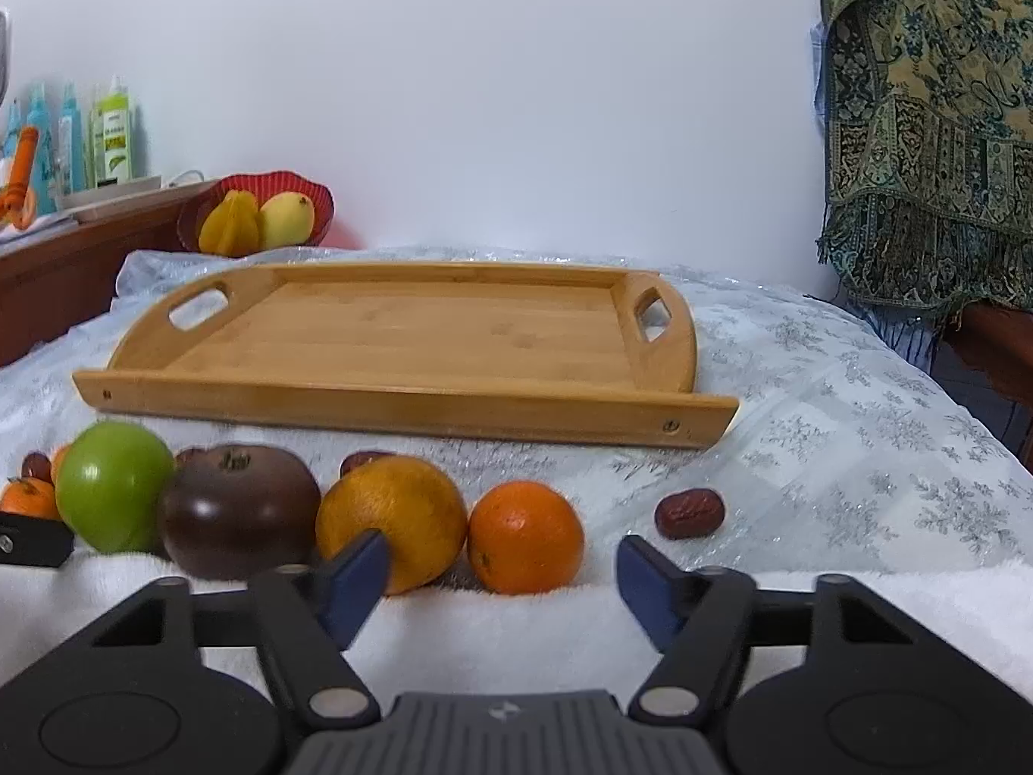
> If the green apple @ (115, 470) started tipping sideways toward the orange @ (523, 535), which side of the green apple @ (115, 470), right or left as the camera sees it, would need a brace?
right
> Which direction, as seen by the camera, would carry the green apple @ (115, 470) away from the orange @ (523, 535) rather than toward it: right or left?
left
